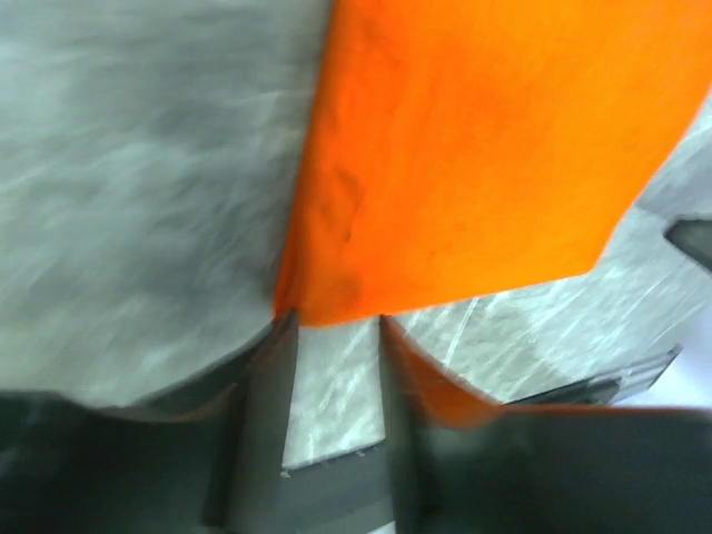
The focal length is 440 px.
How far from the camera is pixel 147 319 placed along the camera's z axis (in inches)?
5.59

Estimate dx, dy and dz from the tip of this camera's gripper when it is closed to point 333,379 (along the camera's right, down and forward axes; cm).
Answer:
(-0.5, 3.7, 6.6)

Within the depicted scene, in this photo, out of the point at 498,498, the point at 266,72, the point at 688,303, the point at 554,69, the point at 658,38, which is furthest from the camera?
the point at 688,303

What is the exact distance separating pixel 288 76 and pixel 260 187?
0.034 metres

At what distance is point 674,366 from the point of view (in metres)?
0.636

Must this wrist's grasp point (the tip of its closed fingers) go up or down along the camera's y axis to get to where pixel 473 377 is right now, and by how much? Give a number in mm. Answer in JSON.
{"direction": "down", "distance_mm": 57}

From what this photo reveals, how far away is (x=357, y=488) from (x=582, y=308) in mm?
215

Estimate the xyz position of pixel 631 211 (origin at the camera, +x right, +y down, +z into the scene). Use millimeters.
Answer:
(184, -38, 286)

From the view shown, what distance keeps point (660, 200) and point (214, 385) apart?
33.1cm

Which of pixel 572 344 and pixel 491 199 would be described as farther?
pixel 572 344

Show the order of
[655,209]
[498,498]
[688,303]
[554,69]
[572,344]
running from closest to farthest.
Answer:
[498,498]
[554,69]
[655,209]
[572,344]
[688,303]

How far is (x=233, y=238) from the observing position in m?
0.142

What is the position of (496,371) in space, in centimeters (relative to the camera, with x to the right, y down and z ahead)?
(10.3, 7.3, 31.5)

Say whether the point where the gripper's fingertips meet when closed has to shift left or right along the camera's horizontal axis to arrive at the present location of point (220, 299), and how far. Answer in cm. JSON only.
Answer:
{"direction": "left", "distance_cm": 4.1}

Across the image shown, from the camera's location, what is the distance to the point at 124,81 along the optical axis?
0.103m

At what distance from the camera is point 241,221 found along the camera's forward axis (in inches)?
5.52

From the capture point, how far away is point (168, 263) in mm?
135

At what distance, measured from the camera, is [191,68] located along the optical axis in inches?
4.29

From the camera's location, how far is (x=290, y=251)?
0.507 ft

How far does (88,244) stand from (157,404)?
68 millimetres

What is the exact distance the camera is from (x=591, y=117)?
18.9 centimetres

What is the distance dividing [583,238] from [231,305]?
0.672 feet

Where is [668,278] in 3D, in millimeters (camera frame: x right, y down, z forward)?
(297, 8, 408)

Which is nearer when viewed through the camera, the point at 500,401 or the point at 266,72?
the point at 266,72

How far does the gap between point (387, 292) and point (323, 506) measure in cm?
17.5

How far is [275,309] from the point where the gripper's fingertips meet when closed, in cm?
3.0
